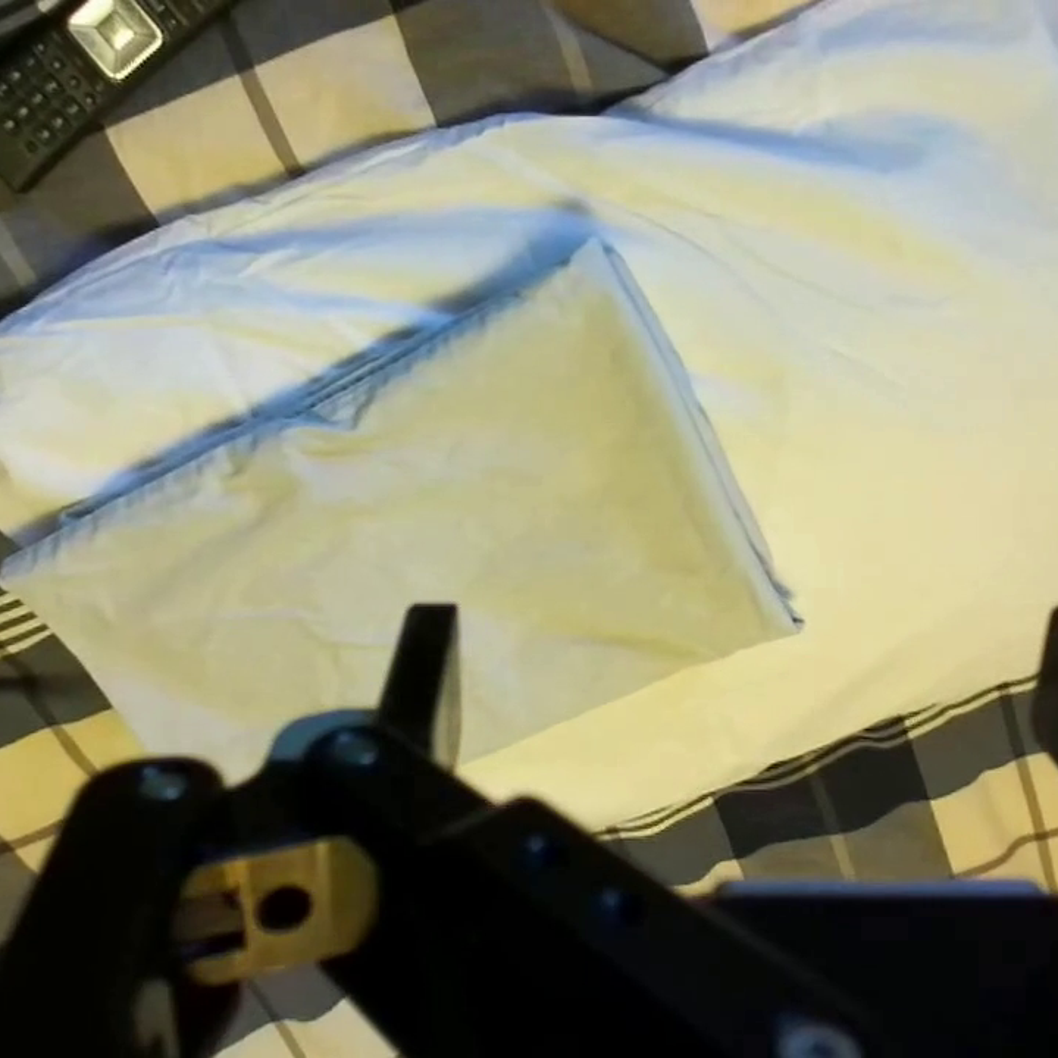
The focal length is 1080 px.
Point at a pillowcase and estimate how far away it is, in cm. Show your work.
Pixel: (490, 475)
Edge pixels: (124, 715), (707, 429)
Size in pixels = √((707 - 124)² + (715 - 429)²) = 649 px
True size ≈ 36.1 cm
Depth = focal length · true size / size in pixels = 1080 · 36.1 / 649 = 60.1 cm
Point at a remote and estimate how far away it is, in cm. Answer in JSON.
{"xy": [71, 68], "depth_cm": 51.8}
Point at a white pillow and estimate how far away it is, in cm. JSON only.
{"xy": [855, 203], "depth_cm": 53.4}
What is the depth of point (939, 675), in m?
0.67
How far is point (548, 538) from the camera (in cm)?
58.1
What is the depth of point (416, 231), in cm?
54.6
